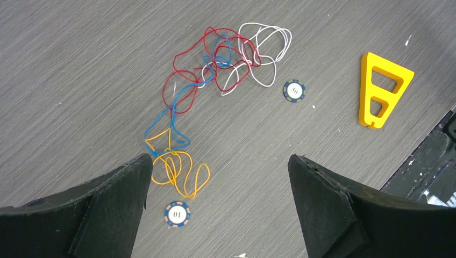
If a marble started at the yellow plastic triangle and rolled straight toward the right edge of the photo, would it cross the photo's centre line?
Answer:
no
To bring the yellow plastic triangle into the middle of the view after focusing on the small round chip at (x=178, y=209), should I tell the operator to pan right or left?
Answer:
right
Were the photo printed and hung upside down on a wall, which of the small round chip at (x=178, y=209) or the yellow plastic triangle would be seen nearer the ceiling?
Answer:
the small round chip
